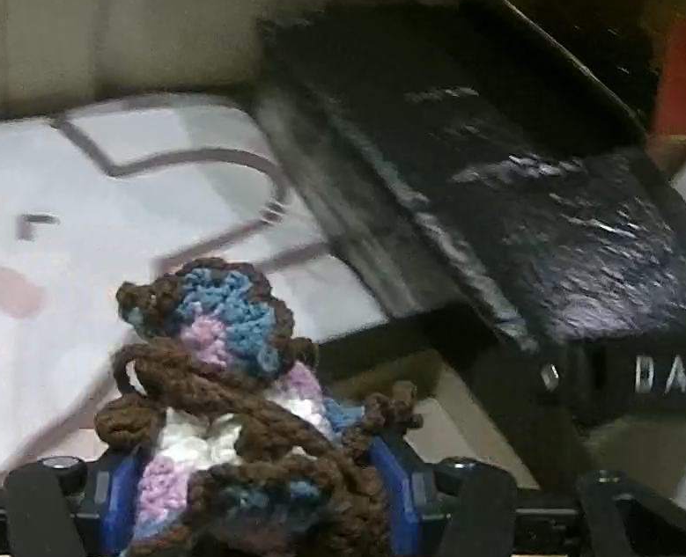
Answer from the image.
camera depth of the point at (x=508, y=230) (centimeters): 38
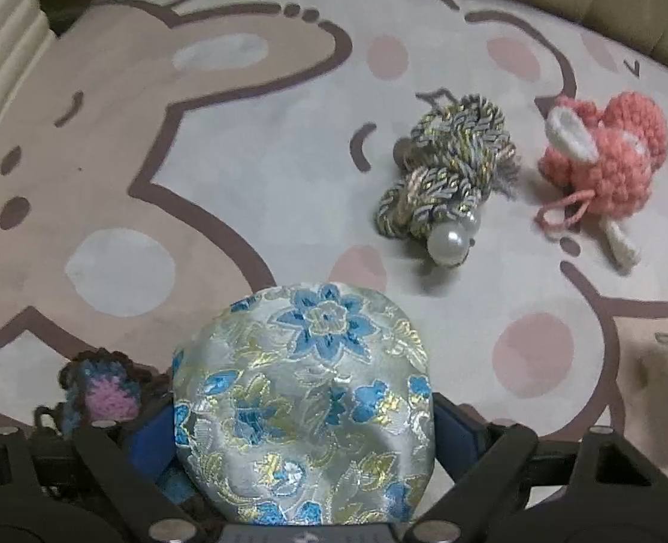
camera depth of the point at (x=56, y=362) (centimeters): 19
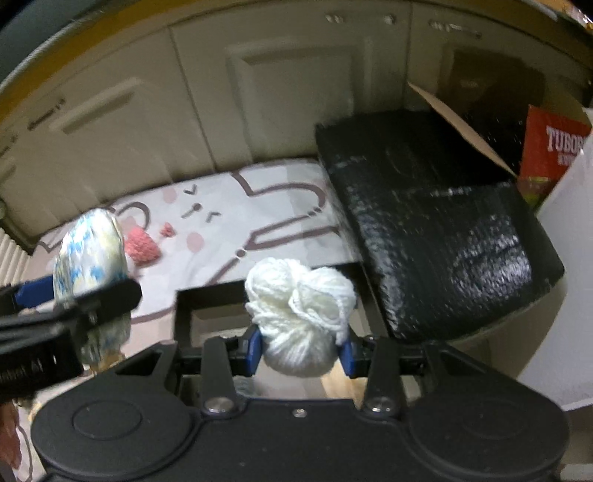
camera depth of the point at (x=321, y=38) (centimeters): 31
